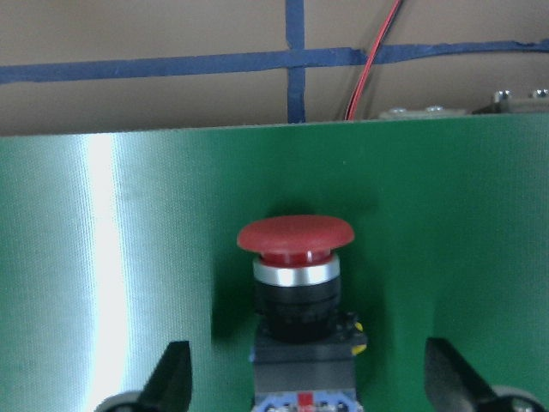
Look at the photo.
Operator: The red button at column 298, row 240 — how long is it?
[1] 4.1 centimeters [2] 1.7 centimeters [3] 2.7 centimeters
Robot: 1
Operator: Depth of the red button at column 298, row 240 from the viewer?
[1] 6.9 centimeters [2] 3.6 centimeters [3] 13.2 centimeters [4] 1.9 centimeters
Robot: 3
